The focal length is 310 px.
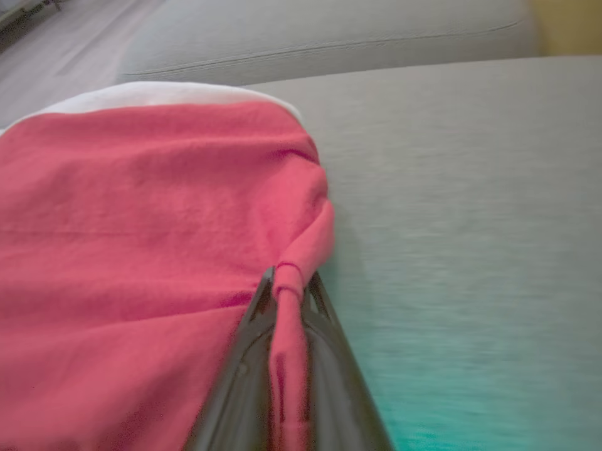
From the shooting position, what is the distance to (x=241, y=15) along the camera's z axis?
1.426ft

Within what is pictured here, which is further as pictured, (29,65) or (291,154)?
(29,65)

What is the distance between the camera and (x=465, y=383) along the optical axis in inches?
3.78

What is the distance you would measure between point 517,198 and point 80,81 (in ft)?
5.97

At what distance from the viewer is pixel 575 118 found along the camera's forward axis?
0.18 meters

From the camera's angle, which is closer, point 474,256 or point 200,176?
point 474,256

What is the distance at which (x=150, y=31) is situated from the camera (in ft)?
1.60

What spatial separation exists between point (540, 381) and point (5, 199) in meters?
0.26

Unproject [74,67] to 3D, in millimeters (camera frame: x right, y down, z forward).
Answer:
(-1146, -806, 1544)

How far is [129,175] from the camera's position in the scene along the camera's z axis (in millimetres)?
175

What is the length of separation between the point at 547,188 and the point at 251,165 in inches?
5.72

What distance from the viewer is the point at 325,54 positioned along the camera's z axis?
1.249 feet

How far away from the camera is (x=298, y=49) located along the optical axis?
38.6 centimetres

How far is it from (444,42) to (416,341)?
1.235ft

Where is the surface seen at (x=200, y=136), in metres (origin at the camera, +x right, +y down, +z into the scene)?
(-0.063, -0.055, 0.195)

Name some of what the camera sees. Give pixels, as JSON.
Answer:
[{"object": "garment", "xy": [92, 250]}]

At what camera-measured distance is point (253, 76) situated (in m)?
0.40

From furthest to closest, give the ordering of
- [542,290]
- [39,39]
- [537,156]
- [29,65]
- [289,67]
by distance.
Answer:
[39,39] > [29,65] > [289,67] > [537,156] > [542,290]
